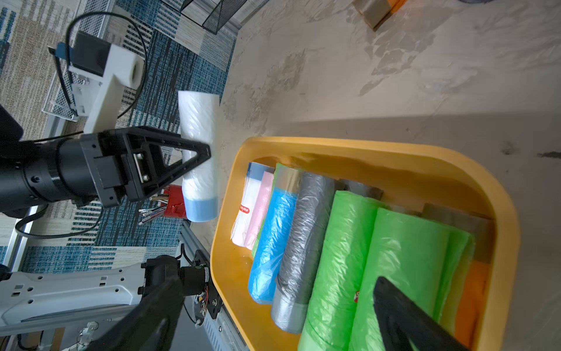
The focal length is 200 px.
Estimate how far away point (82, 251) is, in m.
0.617
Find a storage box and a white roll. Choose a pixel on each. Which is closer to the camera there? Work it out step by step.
Storage box: at (419, 174), depth ≈ 18.5 cm
White roll: at (199, 105), depth ≈ 21.5 cm
Comparison: 18.5 < 21.5
Closer: storage box
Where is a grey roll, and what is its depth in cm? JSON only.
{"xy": [318, 187], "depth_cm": 19.8}
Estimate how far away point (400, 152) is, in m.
0.155
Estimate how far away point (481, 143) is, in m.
0.175
